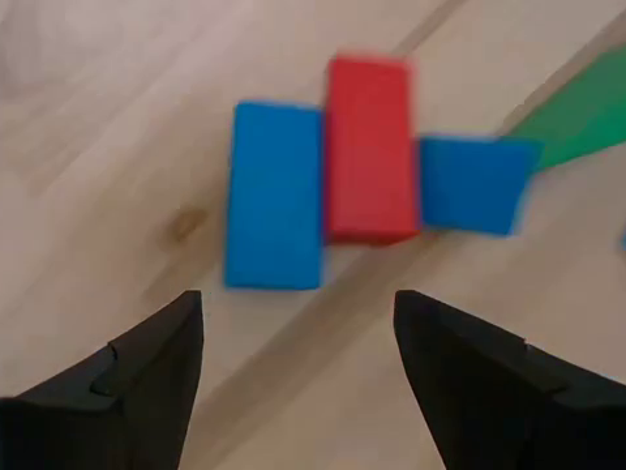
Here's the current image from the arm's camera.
<question>With the origin at the blue block located at (274,210) and x increasing to the left in the image, is the green block located at (608,109)'s x coordinate positive or negative?</question>
<answer>negative</answer>
<question>Would the green block located at (608,109) have to shift right in the image to move horizontally toward the blue block located at (274,210)?</question>
<answer>no</answer>
<question>If this photo were rotated 180 degrees, which would then sit nearer the bottom edge, the blue block located at (274,210) or the green block located at (608,109)?</question>
<answer>the green block</answer>
